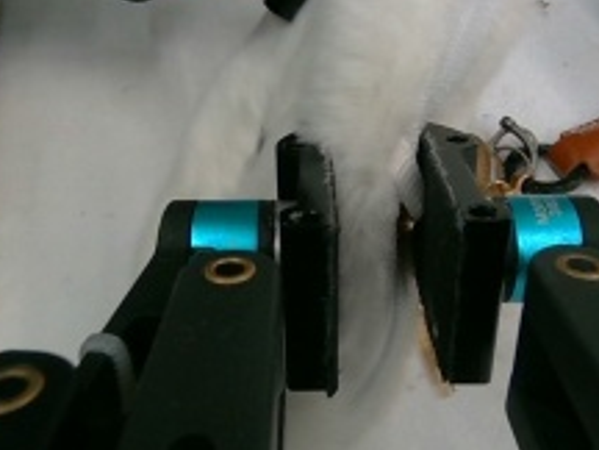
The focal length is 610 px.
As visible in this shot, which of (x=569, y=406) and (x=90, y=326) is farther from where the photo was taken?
(x=90, y=326)

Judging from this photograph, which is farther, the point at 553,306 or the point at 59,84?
the point at 59,84

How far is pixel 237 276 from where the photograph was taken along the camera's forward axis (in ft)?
0.246

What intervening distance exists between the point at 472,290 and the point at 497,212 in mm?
12

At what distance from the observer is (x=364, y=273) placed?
11.1cm

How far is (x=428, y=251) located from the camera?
0.105 metres

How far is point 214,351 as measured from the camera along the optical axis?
6.2 cm

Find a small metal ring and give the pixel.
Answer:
[514, 137]

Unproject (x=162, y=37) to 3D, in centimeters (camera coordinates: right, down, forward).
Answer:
(-6.8, -9.3, 29.9)

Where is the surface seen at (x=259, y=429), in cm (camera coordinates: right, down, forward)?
(-0.3, 1.8, 5.3)

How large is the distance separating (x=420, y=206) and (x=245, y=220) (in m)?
0.037

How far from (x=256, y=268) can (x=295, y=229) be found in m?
0.013

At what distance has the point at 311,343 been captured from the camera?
9.3 centimetres

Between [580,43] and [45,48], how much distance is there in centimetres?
25.6

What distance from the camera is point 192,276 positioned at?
0.246 ft

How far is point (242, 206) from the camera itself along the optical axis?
3.74 inches

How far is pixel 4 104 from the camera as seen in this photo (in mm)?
278

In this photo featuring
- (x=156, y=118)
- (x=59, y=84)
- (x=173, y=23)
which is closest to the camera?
(x=156, y=118)
